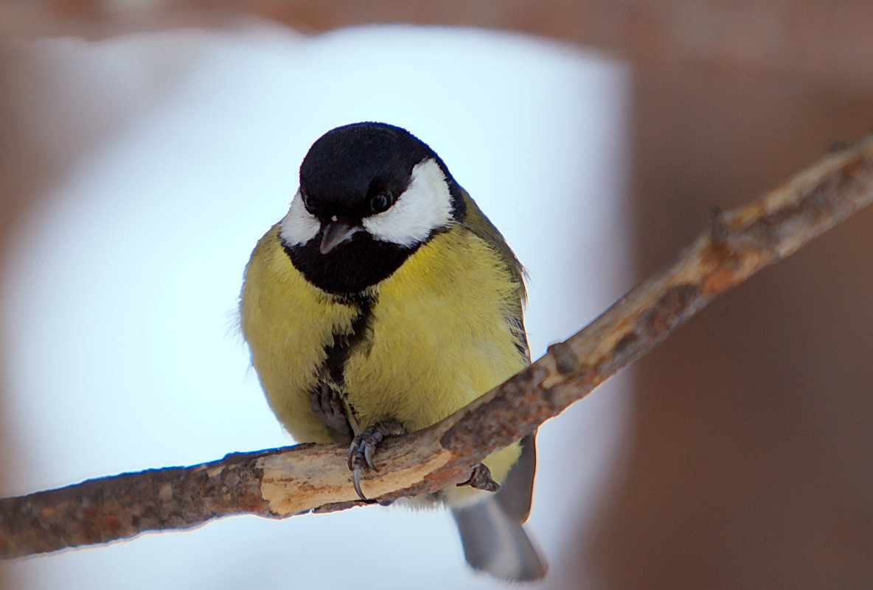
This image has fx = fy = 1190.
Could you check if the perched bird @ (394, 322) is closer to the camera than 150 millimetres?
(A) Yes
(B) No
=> B
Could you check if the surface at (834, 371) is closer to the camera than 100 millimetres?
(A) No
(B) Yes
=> A
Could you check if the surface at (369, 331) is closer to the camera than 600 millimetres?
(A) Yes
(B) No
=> A
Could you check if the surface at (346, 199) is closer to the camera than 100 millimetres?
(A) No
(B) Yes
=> A
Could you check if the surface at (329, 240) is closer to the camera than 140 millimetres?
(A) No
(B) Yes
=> A
